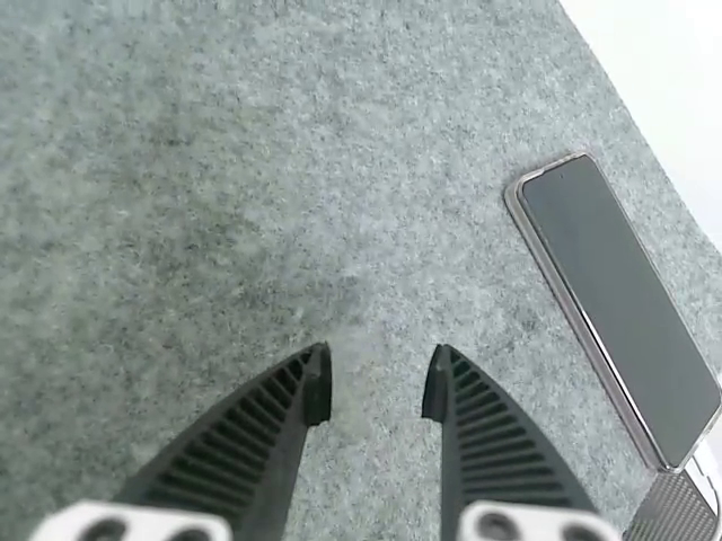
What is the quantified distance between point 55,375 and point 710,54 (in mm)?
427

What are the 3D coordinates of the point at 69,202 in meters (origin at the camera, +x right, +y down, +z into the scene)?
(-0.089, -0.020, 0.160)

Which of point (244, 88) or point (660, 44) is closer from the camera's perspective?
point (244, 88)

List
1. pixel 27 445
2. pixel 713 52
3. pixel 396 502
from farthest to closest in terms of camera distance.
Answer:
pixel 713 52 > pixel 396 502 > pixel 27 445

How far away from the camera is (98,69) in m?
0.176

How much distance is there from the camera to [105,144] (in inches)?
6.72

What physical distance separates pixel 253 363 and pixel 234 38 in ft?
0.426

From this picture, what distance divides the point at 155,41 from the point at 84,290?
0.097m

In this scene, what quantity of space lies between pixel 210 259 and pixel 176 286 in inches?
0.59

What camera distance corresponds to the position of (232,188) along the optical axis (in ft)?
0.618

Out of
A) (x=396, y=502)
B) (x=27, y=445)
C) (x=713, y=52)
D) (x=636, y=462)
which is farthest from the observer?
(x=713, y=52)

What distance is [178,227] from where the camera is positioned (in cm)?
17.5

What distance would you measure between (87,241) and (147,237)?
0.057 feet

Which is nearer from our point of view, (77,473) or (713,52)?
(77,473)

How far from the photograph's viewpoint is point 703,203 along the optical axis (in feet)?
1.333

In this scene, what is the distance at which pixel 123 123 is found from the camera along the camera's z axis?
176 mm

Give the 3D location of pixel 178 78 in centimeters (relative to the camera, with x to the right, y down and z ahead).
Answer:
(-6.6, -7.0, 19.0)

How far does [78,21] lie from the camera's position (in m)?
0.178

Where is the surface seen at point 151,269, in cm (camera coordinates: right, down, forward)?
(-6.6, 0.1, 16.6)

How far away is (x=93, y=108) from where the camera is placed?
17.2cm

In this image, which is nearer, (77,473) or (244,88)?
(77,473)

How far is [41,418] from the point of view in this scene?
140 millimetres

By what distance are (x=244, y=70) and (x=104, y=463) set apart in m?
0.149
